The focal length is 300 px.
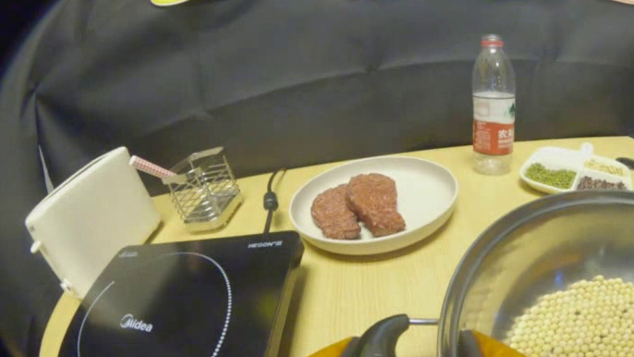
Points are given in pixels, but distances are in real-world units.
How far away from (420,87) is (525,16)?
0.822ft

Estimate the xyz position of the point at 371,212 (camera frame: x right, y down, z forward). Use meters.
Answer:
(0.061, 0.043, 0.327)

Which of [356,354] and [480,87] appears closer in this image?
[356,354]

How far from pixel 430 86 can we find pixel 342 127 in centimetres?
17.8

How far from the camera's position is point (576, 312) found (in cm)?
13.1

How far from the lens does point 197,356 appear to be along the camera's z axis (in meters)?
0.16

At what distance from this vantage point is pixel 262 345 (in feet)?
0.53

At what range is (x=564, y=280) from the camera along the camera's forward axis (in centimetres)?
15.7

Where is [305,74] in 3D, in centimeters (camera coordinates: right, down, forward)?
(-3.1, -21.0, 50.3)

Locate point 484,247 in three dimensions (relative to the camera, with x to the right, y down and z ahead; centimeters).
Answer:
(10.0, 4.7, 15.2)

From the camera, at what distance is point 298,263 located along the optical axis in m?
0.26

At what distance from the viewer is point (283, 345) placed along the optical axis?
21.1 cm

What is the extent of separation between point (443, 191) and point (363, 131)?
0.24 m

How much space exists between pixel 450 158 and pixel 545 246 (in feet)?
1.02

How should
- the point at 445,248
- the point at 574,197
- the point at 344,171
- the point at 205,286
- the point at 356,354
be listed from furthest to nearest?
the point at 344,171 → the point at 445,248 → the point at 205,286 → the point at 574,197 → the point at 356,354

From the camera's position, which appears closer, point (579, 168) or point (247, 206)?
point (579, 168)

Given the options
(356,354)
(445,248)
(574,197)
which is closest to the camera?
(356,354)

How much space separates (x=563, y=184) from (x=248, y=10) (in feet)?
1.99

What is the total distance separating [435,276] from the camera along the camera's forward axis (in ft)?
0.78

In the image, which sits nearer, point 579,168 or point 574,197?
point 574,197

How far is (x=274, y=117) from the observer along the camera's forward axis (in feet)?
1.80

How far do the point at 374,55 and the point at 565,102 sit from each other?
37.2 cm

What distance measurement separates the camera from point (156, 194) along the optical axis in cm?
68.6
